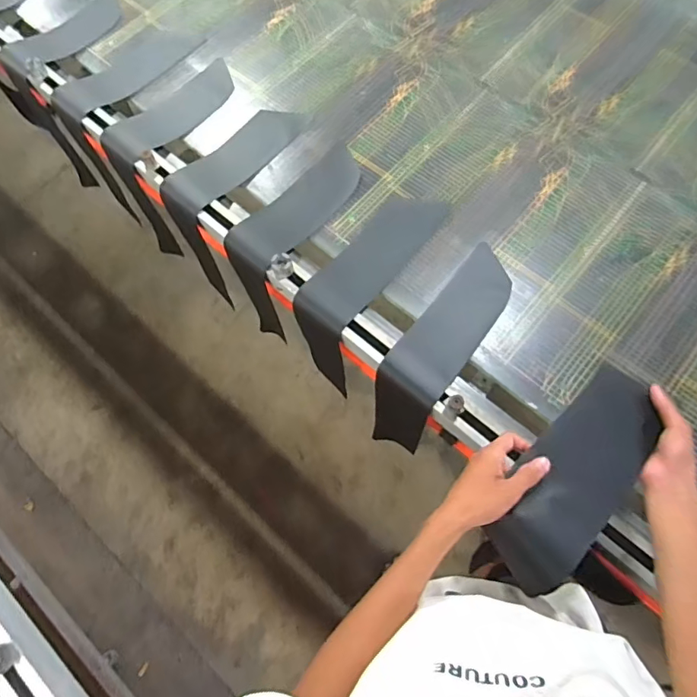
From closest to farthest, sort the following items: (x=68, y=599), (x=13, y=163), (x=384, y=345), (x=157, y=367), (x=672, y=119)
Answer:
(x=384, y=345) → (x=672, y=119) → (x=68, y=599) → (x=157, y=367) → (x=13, y=163)

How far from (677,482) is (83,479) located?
1.559 m

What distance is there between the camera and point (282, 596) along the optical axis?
4.581 feet

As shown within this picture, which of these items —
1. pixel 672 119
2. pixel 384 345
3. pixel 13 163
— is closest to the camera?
pixel 384 345

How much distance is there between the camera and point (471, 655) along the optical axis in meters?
0.455

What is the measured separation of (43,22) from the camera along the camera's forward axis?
46.90 inches

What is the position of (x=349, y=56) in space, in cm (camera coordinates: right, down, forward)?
(0.3, -66.8, 110.2)

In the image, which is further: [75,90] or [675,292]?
[75,90]

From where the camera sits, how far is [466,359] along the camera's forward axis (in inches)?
33.76

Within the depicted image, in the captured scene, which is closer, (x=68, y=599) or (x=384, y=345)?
(x=384, y=345)

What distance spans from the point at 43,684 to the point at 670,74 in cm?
159.5

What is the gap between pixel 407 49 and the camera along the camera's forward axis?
110.1 centimetres

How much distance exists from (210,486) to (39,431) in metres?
0.595

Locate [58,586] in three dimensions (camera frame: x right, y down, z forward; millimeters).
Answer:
(-833, 682, 1381)

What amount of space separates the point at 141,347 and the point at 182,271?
307 millimetres

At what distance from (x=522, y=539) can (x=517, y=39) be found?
3.586 feet

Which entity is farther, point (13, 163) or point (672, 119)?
point (13, 163)

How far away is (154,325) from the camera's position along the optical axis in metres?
1.715

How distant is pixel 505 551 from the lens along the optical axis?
57.8 centimetres

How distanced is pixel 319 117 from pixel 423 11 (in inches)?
15.79

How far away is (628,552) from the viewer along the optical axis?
73.0cm

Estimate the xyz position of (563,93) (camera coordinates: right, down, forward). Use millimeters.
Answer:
(468, -556, 1048)

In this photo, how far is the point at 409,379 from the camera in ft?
2.710
